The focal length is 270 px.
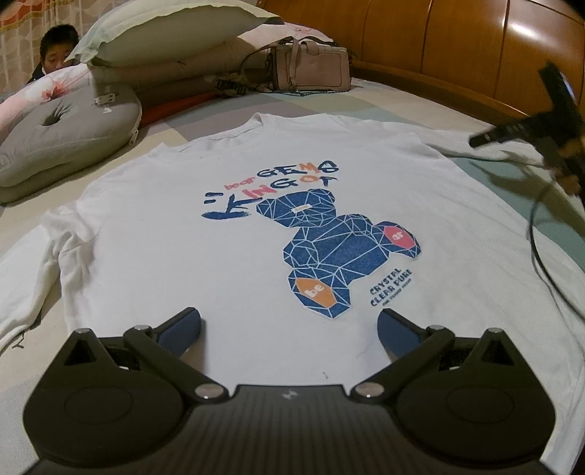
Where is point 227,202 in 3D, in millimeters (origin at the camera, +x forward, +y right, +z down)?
(231, -54, -39)

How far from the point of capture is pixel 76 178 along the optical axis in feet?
0.982

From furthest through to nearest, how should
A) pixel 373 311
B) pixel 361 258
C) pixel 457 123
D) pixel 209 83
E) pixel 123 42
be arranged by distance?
pixel 209 83 > pixel 457 123 > pixel 123 42 > pixel 361 258 > pixel 373 311

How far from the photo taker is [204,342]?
0.446 ft

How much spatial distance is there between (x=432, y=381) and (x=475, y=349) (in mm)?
24

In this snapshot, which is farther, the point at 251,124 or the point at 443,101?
the point at 443,101

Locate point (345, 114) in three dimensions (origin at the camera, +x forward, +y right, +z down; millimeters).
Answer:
(454, 102, -246)

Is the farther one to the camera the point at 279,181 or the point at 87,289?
the point at 279,181

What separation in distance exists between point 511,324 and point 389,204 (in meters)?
0.145

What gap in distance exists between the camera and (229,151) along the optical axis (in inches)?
12.18

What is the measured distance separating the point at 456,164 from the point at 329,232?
248 mm

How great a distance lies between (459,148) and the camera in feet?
1.120

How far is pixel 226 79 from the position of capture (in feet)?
1.716

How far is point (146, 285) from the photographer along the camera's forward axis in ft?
0.535

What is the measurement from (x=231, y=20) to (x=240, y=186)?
0.460 m

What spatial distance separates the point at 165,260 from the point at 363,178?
0.644 ft

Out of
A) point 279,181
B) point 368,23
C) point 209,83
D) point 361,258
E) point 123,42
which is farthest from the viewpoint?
point 368,23

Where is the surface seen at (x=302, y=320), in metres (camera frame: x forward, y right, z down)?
(0.146, 0.007, 0.041)

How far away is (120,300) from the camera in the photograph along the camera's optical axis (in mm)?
153

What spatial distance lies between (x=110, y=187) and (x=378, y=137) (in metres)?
0.353

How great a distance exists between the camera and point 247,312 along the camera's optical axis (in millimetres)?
150

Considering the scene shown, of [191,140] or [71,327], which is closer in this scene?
[71,327]

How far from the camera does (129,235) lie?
0.659 feet
